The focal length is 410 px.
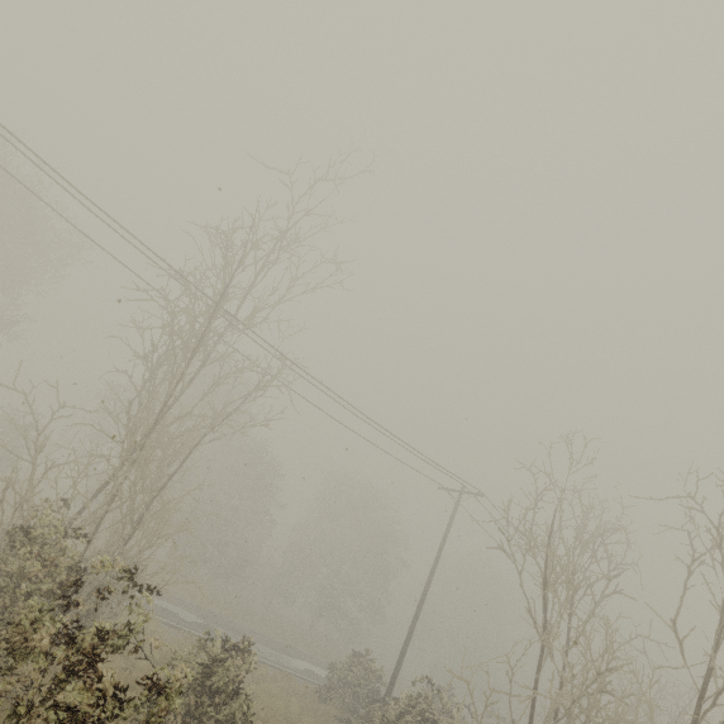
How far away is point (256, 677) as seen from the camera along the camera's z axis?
1759cm

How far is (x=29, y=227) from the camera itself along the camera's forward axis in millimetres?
25789

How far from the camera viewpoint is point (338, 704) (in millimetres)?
19669

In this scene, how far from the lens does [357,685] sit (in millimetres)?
18778

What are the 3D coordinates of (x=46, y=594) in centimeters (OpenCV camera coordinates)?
(-647, 478, 793)

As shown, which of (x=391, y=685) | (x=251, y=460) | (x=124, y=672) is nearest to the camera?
(x=124, y=672)

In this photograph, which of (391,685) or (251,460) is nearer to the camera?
(391,685)

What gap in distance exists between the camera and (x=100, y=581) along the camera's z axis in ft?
37.3

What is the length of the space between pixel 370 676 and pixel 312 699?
121 inches

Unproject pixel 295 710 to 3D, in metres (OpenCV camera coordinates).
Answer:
(-2.85, 14.90, 16.58)

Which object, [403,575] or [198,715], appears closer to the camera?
[198,715]

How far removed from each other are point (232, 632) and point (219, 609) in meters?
7.54

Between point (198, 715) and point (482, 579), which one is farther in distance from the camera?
point (482, 579)

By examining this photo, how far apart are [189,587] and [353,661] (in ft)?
53.9

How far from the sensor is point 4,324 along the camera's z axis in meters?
25.5

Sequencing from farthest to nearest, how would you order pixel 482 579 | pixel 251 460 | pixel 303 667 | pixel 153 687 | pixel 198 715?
1. pixel 482 579
2. pixel 251 460
3. pixel 303 667
4. pixel 198 715
5. pixel 153 687

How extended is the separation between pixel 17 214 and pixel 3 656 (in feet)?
95.2

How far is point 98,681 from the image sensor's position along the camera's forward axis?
4.73m

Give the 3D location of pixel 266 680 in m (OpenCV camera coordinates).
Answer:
(-4.49, 14.94, 18.22)

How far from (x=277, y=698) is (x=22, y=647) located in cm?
1501
